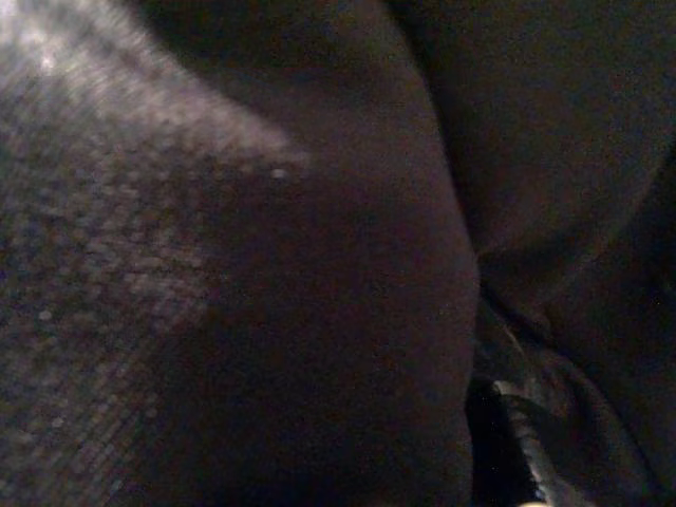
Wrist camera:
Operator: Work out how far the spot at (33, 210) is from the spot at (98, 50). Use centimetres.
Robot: Somewhere around 2.5 cm.
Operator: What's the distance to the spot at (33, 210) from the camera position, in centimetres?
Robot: 6.0 cm.
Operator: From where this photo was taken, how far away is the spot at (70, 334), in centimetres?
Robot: It's about 5.9 cm away.
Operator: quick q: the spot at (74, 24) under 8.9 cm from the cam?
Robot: yes
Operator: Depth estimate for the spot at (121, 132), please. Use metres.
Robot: I'd estimate 0.061 m.
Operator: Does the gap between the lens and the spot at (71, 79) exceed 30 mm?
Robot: yes
